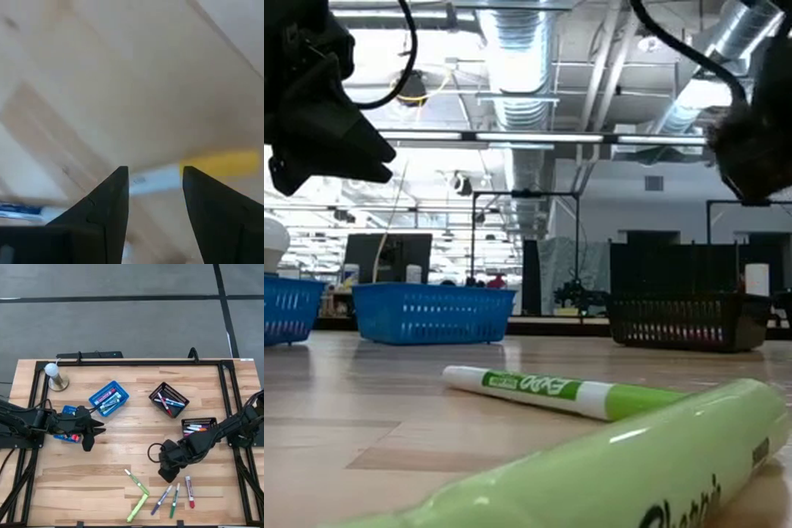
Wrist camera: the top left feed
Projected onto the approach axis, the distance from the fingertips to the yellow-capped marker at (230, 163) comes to 0.01 m.
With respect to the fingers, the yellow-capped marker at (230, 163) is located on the right.
